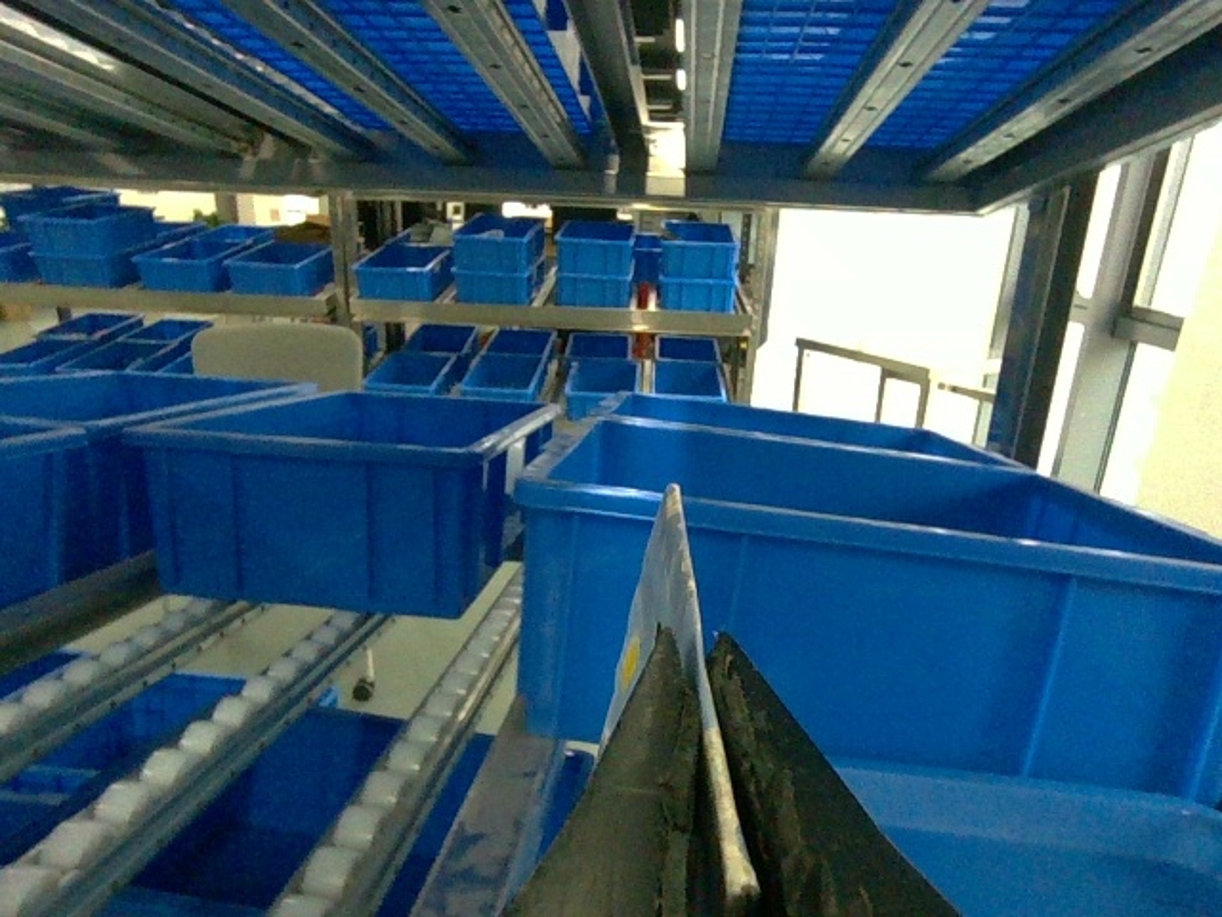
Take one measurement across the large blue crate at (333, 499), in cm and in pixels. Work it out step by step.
True span ≈ 34.2 cm
Opposite edges: (150, 486), (508, 512)
Span in the image = √((508 − 150)² + (512 − 486)²) = 359 px
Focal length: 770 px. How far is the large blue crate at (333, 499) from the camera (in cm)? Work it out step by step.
Depth = focal length × true span ÷ span in the image = 770 × 34.2 ÷ 359 = 73.4 cm
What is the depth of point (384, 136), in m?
0.976
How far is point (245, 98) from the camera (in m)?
0.747
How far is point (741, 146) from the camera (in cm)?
94.4
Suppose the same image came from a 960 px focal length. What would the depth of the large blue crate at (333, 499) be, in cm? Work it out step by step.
Depth = focal length × true span ÷ span in the image = 960 × 34.2 ÷ 359 = 91.5 cm
